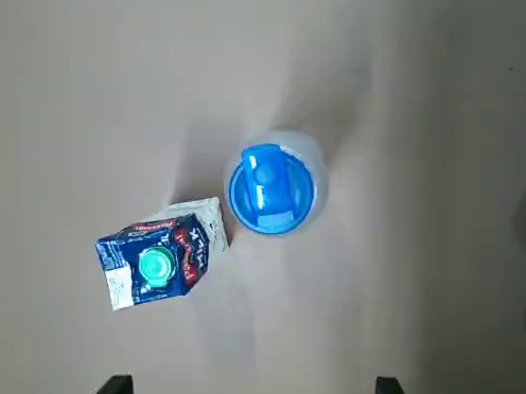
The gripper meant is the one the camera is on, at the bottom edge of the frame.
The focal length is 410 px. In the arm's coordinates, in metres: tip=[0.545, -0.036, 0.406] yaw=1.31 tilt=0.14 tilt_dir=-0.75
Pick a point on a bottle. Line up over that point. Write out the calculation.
Bottle: at (278, 176)
Where the gripper would land: (297, 213)
Gap right in the image ≈ -0.004 m
Gap up in the image ≈ 0.067 m
Image right, in the arm's axes = (cos(yaw), sin(yaw)) = (cos(1.31), sin(1.31)) = (0.258, 0.966)
Image up, in the arm's axes = (-sin(yaw), cos(yaw)) = (-0.966, 0.258)
Move = gap right × image right + gap up × image up = -0.004 × (0.258, 0.966) + 0.067 × (-0.966, 0.258) = (-0.066, 0.013) m
Target = tip + move = (0.545, -0.036) + (-0.066, 0.013) = (0.479, -0.023) m
Length of the move = √((-0.066)² + 0.013²) = 0.067 m
Lined up already (within 0.02 m)? 0.067 ≥ 0.02, so no
